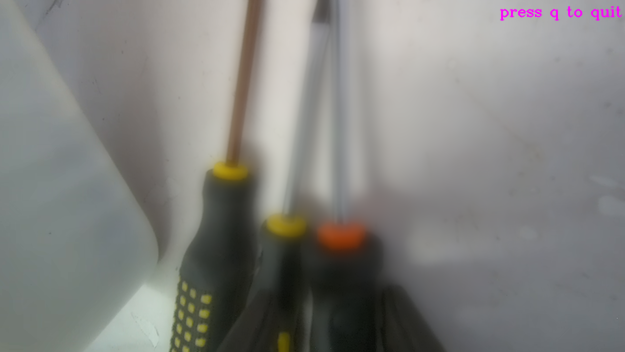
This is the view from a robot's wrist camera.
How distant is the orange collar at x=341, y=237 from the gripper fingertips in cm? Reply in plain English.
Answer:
Close to 2.6 centimeters.
